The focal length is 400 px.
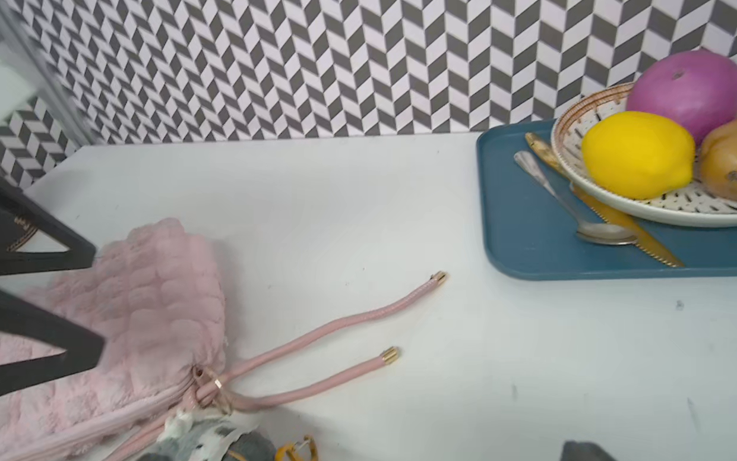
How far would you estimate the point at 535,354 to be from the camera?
0.280 meters

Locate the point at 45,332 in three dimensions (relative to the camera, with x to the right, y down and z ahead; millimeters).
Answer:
(-132, 39, 148)

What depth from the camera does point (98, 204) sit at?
521 mm

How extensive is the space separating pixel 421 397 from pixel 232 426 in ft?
0.400

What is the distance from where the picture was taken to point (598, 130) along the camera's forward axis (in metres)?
0.349

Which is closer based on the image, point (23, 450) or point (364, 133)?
point (23, 450)

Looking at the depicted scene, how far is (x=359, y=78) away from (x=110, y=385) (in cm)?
40.4

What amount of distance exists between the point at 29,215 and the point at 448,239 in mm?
306

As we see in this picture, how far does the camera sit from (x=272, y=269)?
1.220ft

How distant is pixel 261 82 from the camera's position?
53.6 cm

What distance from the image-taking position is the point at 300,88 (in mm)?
527

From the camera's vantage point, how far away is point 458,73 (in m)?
0.468

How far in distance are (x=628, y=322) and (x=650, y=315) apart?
0.015 metres

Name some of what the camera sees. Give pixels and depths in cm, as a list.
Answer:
- tray [512,239]: 35.1 cm

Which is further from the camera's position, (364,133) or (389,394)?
(364,133)

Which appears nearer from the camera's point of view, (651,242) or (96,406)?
(96,406)

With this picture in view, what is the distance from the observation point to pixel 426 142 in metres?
0.487

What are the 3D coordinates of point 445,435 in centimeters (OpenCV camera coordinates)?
(4.5, 11.6, 24.9)
